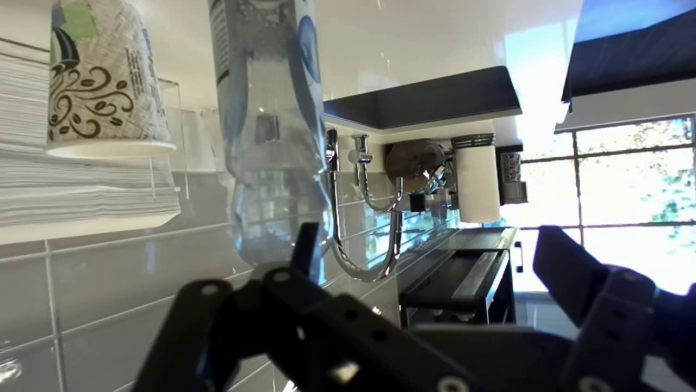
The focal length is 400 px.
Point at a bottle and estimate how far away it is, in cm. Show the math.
Position in the image: (264, 31)
Endpoints: (223, 134), (322, 124)
Span in pixels = sqrt((322 - 223)**2 + (134 - 124)**2) = 100 px
Actual span ~ 5.1 cm
Distance = focal length * actual span / span in pixels = 400 * 5.1 / 100 = 20.4 cm
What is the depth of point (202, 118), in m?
0.705
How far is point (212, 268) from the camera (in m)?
0.724
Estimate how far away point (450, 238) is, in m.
2.810
